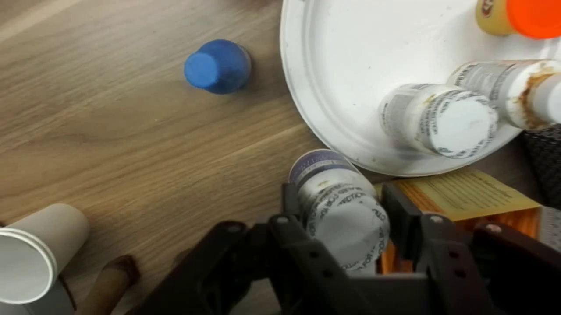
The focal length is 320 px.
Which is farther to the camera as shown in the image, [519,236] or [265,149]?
[265,149]

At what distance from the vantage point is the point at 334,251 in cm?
14.5

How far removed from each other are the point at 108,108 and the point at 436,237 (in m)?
0.255

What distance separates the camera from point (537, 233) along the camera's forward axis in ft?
0.694

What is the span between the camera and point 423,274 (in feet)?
0.334

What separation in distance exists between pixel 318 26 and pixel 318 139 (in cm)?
8.8

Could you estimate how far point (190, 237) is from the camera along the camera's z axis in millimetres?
297

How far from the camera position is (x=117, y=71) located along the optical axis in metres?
0.253

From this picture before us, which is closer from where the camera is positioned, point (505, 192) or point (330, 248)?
point (330, 248)

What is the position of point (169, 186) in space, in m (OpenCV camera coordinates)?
(-0.099, 0.024, 0.282)

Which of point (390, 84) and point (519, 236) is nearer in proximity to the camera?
point (519, 236)

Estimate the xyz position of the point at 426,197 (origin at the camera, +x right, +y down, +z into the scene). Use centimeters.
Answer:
(10.9, 2.8, 24.4)

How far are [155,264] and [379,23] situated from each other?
288mm

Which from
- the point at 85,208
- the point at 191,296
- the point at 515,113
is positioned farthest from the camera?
the point at 85,208

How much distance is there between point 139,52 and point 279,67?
0.109 m

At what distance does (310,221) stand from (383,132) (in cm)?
14.7

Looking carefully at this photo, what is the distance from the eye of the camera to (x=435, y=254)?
0.097 metres

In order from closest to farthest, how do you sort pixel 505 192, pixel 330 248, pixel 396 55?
1. pixel 330 248
2. pixel 505 192
3. pixel 396 55

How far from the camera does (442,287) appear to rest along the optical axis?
0.270 feet

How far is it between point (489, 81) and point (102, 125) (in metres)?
0.288

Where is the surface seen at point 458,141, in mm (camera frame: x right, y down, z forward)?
(101, -11, 185)

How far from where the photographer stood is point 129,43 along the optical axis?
0.247 m

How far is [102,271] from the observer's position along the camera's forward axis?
0.924ft
